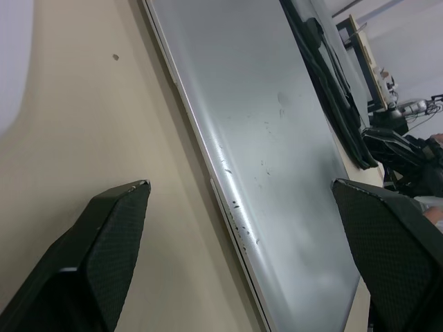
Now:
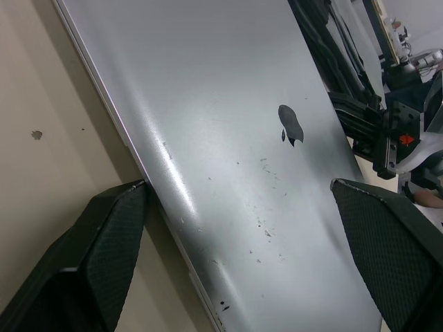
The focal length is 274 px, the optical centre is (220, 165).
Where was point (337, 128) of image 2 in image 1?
[330, 131]
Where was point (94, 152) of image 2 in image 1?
[166, 94]
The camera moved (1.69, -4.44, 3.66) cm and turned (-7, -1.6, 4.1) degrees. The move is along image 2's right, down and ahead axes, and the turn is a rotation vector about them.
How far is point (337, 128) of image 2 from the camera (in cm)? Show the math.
In image 1: (330, 131)
Lens distortion: small
Without the rotation = (330, 131) rotated by (7, 1.6, -4.1) degrees = (338, 87)
Shift in y = 87 − 128 = -41 px
Pixels from centre = 87 − 165 = -78 px
Depth = (focal length × move down − pixels from centre × move ahead) / shift = (274 × (-4.44) − (-78) × 3.66) / (-41) = (-1216.56 − (-285.48)) / (-41) = -931.08 / (-41) = 22.7 cm
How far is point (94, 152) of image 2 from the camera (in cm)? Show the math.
In image 1: (166, 94)
Lens distortion: small
Without the rotation = (166, 94) rotated by (7, 1.6, -4.1) degrees = (166, 61)
Shift in y = 61 − 152 = -91 px
Pixels from centre = 61 − 165 = -104 px
Depth = (focal length × move down − pixels from centre × move ahead) / shift = (274 × (-4.44) − (-104) × 3.66) / (-91) = (-1216.56 − (-380.64)) / (-91) = -835.92 / (-91) = 9.2 cm
